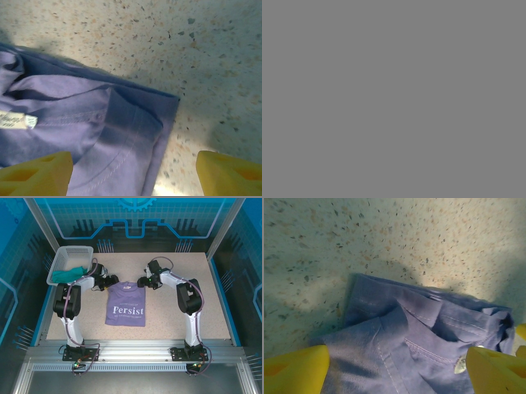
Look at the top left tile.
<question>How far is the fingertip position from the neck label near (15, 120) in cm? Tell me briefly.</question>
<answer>Close to 10.7 centimeters.</answer>
